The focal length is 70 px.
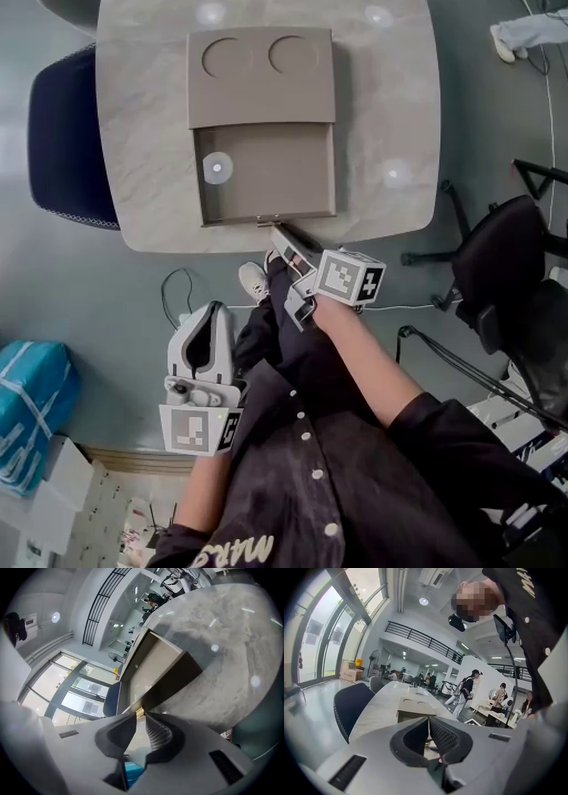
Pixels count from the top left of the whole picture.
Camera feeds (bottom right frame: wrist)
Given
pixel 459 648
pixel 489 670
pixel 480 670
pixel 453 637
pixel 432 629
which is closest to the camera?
pixel 489 670

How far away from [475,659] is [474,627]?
300.4 centimetres

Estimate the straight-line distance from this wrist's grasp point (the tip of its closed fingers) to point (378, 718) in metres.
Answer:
0.33

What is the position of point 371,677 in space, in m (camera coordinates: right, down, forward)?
(-0.680, -0.059, 0.654)

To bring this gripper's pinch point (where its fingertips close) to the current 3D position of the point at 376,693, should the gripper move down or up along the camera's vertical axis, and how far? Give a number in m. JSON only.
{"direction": "down", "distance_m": 0.045}

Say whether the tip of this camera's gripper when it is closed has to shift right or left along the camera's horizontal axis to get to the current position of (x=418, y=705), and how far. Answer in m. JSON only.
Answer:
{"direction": "left", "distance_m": 0.079}

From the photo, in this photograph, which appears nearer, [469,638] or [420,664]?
[469,638]

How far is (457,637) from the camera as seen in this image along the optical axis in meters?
4.82

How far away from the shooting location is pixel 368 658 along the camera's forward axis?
9.038 ft

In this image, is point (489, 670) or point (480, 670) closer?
point (489, 670)

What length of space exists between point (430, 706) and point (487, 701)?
13.432 feet

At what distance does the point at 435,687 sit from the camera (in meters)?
4.28

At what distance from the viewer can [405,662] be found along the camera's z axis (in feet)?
22.64

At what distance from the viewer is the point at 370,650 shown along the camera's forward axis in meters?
2.73

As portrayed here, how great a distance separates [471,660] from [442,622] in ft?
12.52

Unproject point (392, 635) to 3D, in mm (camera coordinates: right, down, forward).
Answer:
(-2165, -2880, 3332)

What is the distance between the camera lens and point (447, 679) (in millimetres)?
5139

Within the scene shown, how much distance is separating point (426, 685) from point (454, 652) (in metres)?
3.62

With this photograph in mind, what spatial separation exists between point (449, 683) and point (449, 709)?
2077mm

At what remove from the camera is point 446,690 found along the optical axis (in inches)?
171.90

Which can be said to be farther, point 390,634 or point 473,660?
point 473,660

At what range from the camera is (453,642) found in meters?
4.83

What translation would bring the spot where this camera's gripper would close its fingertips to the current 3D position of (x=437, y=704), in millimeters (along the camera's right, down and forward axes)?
(101, 197, 619)

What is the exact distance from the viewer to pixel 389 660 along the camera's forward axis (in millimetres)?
6270

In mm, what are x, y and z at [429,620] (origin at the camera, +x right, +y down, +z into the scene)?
(55, -4606, 3866)

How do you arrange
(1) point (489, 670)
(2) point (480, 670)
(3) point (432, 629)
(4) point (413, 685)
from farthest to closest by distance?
(3) point (432, 629) → (2) point (480, 670) → (1) point (489, 670) → (4) point (413, 685)

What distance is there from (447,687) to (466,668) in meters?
2.13
